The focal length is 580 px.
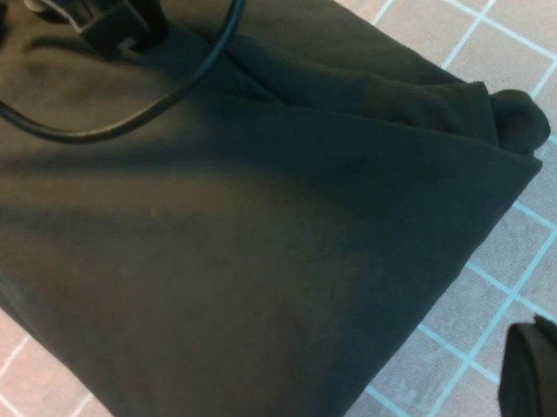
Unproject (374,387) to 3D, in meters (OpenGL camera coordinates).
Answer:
(0.047, -0.088, -0.280)

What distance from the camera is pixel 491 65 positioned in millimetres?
302

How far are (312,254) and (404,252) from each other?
4.4 cm

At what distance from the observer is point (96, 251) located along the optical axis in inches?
11.73

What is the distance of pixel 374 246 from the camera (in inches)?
10.65

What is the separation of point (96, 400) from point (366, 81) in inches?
8.52

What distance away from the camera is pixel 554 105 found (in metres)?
0.291

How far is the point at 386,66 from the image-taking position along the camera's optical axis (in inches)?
11.85

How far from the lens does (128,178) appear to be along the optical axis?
11.97 inches

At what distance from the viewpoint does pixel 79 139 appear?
0.303 m

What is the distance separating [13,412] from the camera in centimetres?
31.4

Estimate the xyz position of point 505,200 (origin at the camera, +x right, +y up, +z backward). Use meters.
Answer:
(0.108, 0.004, -0.266)

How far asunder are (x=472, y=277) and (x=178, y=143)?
164 mm

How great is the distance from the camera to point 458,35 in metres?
0.308

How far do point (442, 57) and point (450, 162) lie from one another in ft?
0.235

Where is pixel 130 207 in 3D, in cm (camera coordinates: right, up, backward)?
(-7.4, 0.1, -29.9)

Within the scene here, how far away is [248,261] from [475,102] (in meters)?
0.135

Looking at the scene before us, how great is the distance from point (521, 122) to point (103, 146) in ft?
0.695
